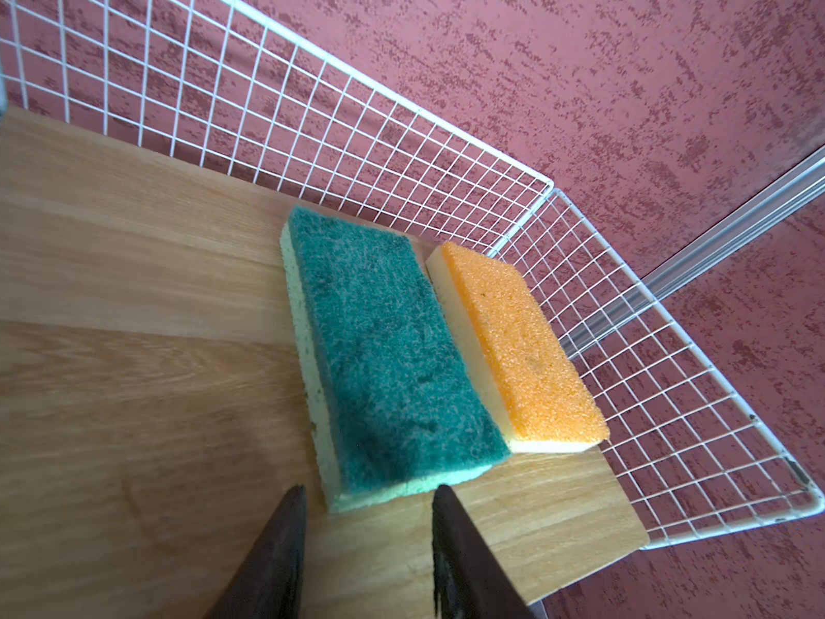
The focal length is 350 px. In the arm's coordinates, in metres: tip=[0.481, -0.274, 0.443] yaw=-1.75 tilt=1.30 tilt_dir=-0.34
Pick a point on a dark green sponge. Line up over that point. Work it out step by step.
Dark green sponge: at (405, 428)
Spot straight below the gripper: (341, 524)
Offset right in the picture ≈ 0.013 m
Offset up in the picture ≈ 0.024 m
Picture right, in the arm's axes = (cos(yaw), sin(yaw)) = (cos(-1.75), sin(-1.75)) = (-0.178, -0.984)
Picture up, in the arm's axes = (-sin(yaw), cos(yaw)) = (0.984, -0.178)
Move = offset right * picture right + offset up * picture up = 0.013 * (-0.178, -0.984) + 0.024 * (0.984, -0.178) = (0.021, -0.017) m
Goal = tip + move = (0.481, -0.274) + (0.021, -0.017) = (0.502, -0.291) m
Distance to move = sqrt(0.021^2 + (-0.017)^2) = 0.027 m
Lined up before the move (within 0.02 m)? 0.027 >= 0.02, so no
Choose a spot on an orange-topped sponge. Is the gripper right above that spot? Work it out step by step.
Orange-topped sponge: at (535, 396)
Spot straight below the gripper: (341, 524)
Offset right in the picture ≈ 0.090 m
Offset up in the picture ≈ 0.057 m
Picture right, in the arm's axes = (cos(yaw), sin(yaw)) = (cos(-1.75), sin(-1.75)) = (-0.178, -0.984)
Picture up, in the arm's axes = (-sin(yaw), cos(yaw)) = (0.984, -0.178)
Move = offset right * picture right + offset up * picture up = 0.090 * (-0.178, -0.984) + 0.057 * (0.984, -0.178) = (0.040, -0.099) m
Goal = tip + move = (0.481, -0.274) + (0.040, -0.099) = (0.521, -0.373) m
Distance to move = sqrt(0.040^2 + (-0.099)^2) = 0.107 m
Lined up (within 0.02 m)? 0.107 >= 0.02, so no
